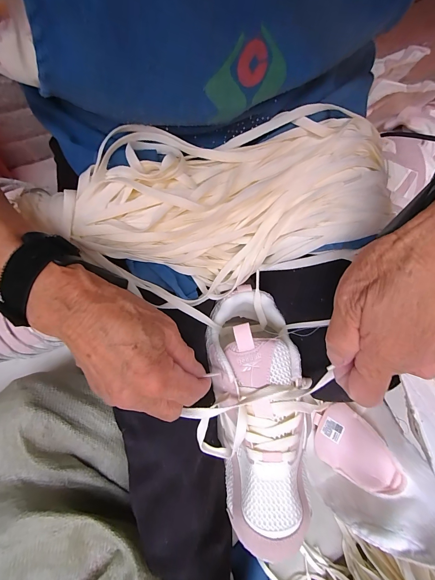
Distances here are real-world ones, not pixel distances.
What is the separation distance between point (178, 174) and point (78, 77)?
88mm

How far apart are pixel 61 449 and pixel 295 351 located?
38.3 cm

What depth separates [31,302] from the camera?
18.5 centimetres

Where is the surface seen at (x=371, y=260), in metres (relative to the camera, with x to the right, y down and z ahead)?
(0.094, -0.018, 0.175)

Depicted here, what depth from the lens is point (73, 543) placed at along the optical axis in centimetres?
36.9

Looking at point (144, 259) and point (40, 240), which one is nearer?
point (40, 240)

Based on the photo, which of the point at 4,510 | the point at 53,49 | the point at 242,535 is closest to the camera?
the point at 53,49

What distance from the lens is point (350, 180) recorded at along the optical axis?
258mm

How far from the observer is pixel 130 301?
197 mm

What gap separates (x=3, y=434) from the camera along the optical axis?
15.62 inches

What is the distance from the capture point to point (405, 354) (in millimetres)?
169

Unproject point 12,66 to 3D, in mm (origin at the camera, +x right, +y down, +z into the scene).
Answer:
(-134, -146, 187)

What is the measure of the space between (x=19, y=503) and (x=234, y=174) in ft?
1.595

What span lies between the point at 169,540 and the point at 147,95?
423 millimetres

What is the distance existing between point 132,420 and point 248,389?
4.31 inches

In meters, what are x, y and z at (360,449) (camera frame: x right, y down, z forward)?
(0.181, 0.203, 0.363)

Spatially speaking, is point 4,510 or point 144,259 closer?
point 144,259

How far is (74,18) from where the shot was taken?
0.494ft

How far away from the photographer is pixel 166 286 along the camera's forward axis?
272 millimetres

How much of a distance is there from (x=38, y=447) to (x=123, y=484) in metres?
0.138

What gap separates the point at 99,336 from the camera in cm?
18.5

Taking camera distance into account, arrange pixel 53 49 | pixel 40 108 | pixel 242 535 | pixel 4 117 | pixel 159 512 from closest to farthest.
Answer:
pixel 53 49 → pixel 242 535 → pixel 40 108 → pixel 159 512 → pixel 4 117
